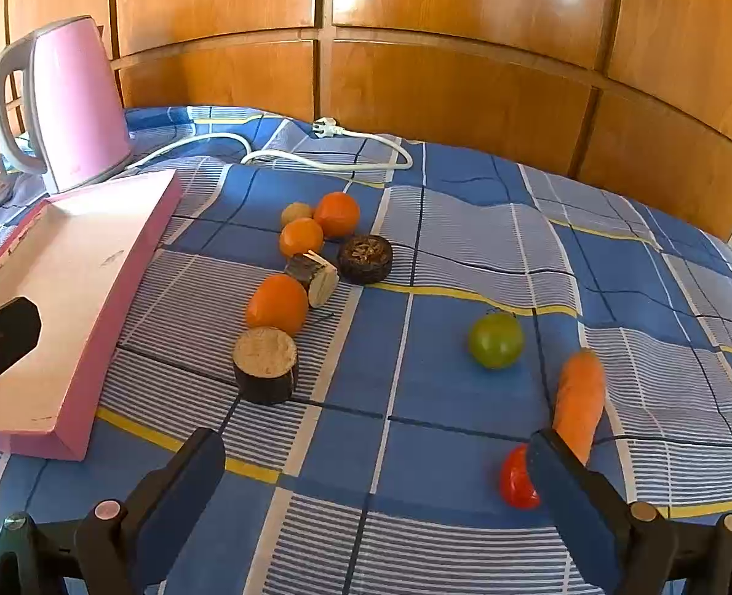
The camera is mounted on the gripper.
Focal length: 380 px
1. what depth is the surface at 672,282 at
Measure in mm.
About 302 mm.
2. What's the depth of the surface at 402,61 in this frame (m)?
About 0.433 m.
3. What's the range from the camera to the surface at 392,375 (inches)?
About 8.1 in.
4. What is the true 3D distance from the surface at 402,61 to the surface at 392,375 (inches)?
About 16.8 in.
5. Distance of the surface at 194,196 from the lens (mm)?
About 351 mm.
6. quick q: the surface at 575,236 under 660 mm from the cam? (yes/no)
Yes.
